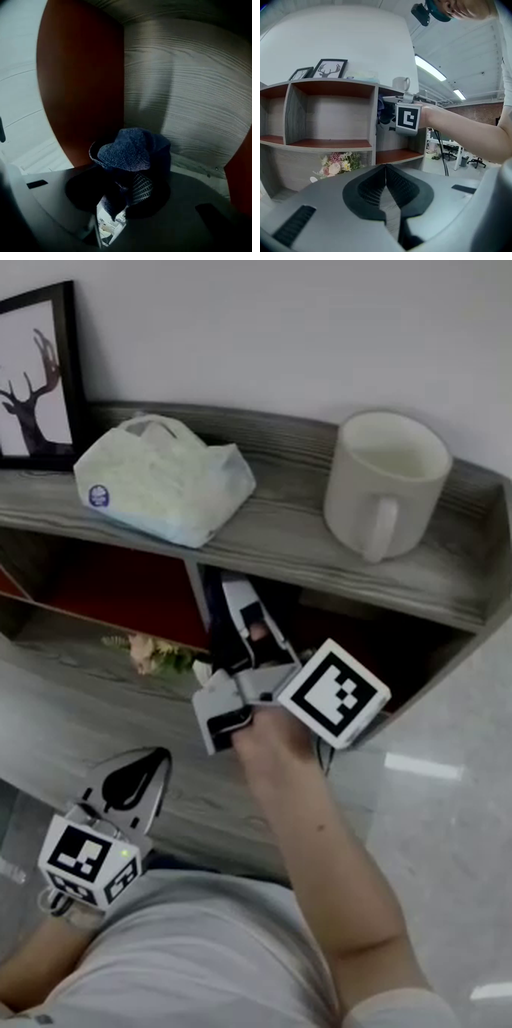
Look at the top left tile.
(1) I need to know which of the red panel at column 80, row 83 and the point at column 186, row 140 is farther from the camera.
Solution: The point at column 186, row 140 is farther.
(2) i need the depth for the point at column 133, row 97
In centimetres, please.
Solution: I'd say 13.3 centimetres.
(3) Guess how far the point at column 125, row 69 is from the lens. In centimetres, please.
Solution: Maybe 11.5 centimetres.
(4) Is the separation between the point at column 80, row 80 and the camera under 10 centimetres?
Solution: yes
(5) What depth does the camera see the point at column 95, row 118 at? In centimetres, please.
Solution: 9.6 centimetres, roughly.
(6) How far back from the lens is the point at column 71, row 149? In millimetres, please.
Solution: Estimated at 74 millimetres.
